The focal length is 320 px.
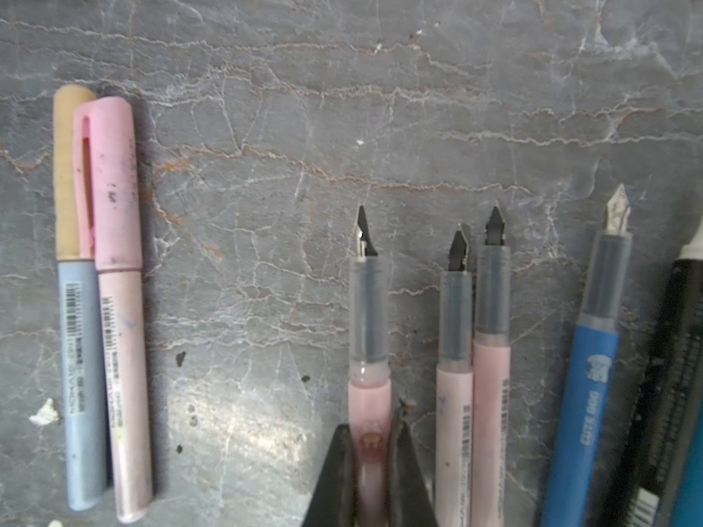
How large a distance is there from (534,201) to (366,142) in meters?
0.064

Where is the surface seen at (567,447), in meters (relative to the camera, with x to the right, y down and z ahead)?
(0.069, 0.055, 0.100)

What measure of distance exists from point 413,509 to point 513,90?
0.127m

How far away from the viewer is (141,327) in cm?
11.9

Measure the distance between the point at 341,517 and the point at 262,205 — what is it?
0.309 feet

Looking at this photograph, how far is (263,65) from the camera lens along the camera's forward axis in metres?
0.126

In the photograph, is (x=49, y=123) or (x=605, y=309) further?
(x=49, y=123)

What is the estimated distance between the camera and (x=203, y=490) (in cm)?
12.0

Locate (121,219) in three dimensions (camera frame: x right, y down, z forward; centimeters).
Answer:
(-7.9, -1.4, 11.5)

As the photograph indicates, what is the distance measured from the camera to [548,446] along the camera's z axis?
0.109 meters

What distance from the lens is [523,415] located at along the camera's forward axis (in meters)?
0.111

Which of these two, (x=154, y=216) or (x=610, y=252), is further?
(x=154, y=216)

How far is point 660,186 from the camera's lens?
10.9 cm

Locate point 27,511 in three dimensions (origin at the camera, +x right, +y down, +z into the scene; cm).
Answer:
(-12.0, 8.6, 12.6)

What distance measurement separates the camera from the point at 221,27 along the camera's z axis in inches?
5.04

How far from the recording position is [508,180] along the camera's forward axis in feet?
0.375

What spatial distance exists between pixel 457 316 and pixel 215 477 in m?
0.102

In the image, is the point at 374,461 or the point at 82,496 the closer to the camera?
the point at 374,461

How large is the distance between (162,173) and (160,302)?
4.6 centimetres

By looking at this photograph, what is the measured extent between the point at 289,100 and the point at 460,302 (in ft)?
0.308

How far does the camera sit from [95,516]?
0.405 ft
